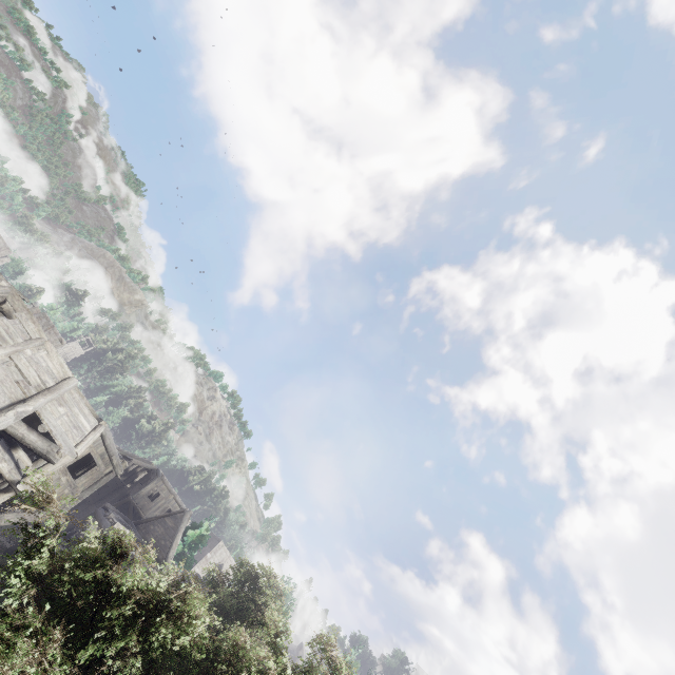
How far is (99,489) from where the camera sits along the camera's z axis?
36906 millimetres

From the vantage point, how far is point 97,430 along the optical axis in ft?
49.9

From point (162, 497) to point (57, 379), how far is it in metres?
23.1

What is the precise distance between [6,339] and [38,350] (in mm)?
1507

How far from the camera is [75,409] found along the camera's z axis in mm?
14648

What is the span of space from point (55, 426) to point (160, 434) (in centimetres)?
6586

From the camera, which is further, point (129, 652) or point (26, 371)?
point (26, 371)

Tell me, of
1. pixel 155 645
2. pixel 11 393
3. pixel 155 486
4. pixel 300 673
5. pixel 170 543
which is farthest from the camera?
pixel 155 486

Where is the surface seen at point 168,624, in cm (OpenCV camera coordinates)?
(-345, 586, 688)

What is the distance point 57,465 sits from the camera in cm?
1302

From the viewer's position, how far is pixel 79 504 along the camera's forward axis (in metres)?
33.8

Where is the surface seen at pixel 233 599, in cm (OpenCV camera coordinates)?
(-441, 1112, 1432)

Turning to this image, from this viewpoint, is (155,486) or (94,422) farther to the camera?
(155,486)

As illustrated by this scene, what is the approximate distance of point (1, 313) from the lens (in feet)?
55.3

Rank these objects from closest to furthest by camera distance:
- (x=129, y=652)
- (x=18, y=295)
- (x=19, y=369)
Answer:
(x=129, y=652) → (x=19, y=369) → (x=18, y=295)

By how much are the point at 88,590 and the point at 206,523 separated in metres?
35.6

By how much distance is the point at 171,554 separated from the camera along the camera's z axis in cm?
2041

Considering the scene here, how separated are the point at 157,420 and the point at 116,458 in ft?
205

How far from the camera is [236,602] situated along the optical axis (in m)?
14.5

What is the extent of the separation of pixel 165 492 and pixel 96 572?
29873 mm

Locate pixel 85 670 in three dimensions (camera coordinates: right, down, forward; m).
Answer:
(-5.12, 6.77, 6.87)

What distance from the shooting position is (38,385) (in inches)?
523

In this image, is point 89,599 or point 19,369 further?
point 19,369
